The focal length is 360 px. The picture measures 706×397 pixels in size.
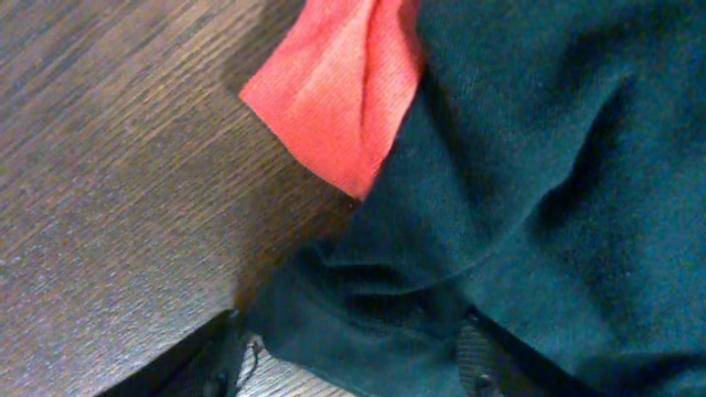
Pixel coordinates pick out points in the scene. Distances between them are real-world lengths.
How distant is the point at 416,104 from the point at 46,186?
0.09m

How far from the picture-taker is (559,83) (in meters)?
0.07

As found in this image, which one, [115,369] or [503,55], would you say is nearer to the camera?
[503,55]

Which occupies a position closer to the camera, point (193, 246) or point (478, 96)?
point (478, 96)

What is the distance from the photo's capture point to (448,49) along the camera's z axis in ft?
0.23

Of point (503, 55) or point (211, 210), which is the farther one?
point (211, 210)

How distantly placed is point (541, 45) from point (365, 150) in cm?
4.1

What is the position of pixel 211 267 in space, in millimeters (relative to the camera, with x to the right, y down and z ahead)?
(-37, 19, 94)

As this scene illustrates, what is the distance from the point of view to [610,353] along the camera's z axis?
0.09 meters

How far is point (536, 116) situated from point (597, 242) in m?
0.03

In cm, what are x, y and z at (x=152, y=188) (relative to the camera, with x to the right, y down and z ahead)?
(-5.0, -0.2, 9.0)

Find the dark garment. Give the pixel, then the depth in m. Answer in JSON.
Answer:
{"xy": [530, 165], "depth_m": 0.072}

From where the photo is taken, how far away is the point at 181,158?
89 mm

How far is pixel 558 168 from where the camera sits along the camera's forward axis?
7.4 cm

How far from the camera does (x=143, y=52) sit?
84mm

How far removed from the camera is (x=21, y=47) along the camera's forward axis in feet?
0.28

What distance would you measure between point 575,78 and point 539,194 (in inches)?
0.94

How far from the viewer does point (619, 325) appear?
8.3 centimetres
